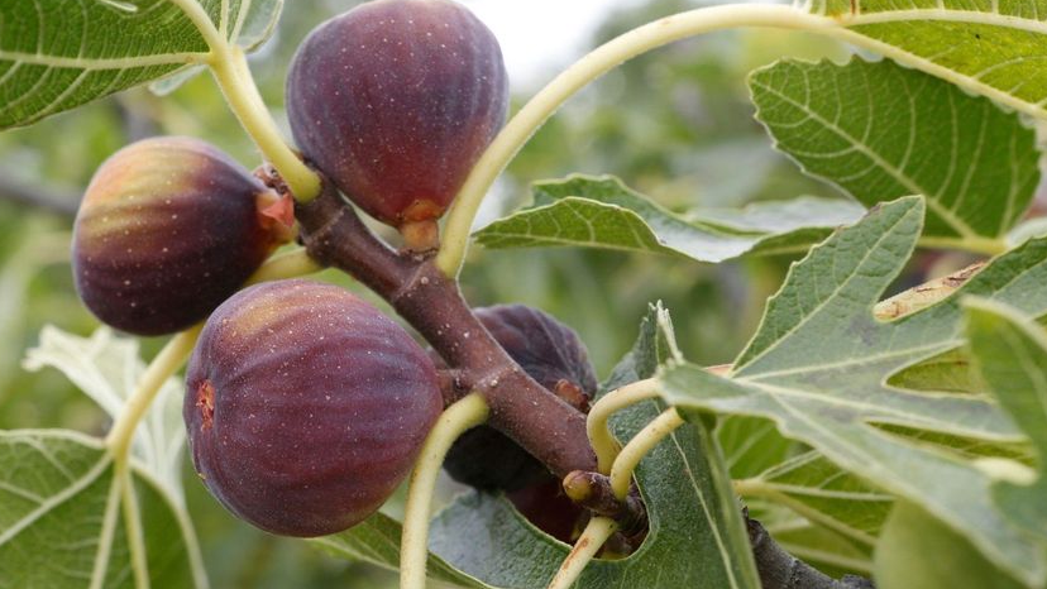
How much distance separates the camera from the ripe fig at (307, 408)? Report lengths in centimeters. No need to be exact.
34 cm.
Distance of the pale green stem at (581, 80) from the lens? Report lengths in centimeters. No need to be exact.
37 cm.
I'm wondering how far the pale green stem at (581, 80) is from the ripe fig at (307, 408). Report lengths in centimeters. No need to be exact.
9 cm.
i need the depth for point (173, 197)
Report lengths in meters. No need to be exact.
0.38 m.
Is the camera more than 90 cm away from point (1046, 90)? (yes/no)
No.
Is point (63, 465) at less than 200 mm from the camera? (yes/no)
No.
